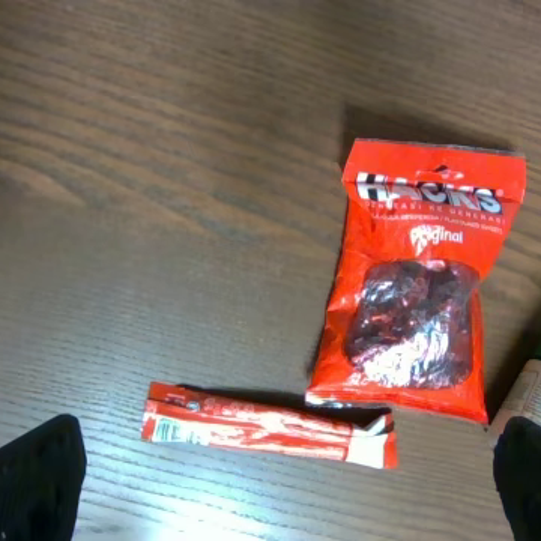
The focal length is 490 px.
Looking at the image, is the red bag located at (435,194) situated on the gripper's left or right?
1: left
2: right
2
Forward gap along the gripper's axis between gripper tips and the red bag located at (435,194)?
1: 19.8 cm
2: 34.0 cm
1
